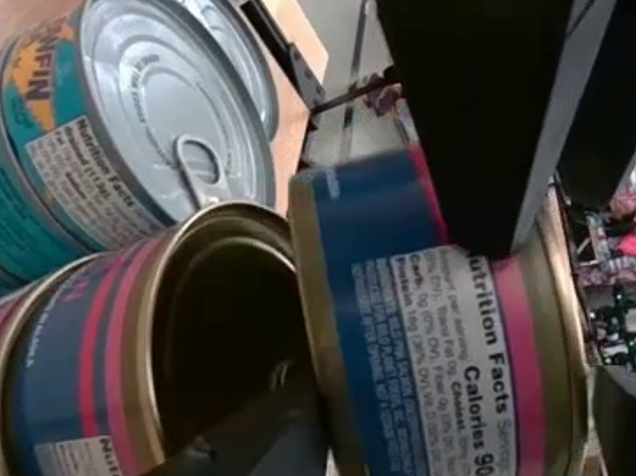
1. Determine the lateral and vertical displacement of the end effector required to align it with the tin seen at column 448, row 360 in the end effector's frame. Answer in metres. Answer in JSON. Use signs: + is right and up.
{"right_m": -0.002, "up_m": 0.014}
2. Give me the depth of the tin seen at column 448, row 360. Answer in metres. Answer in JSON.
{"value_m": 0.094}
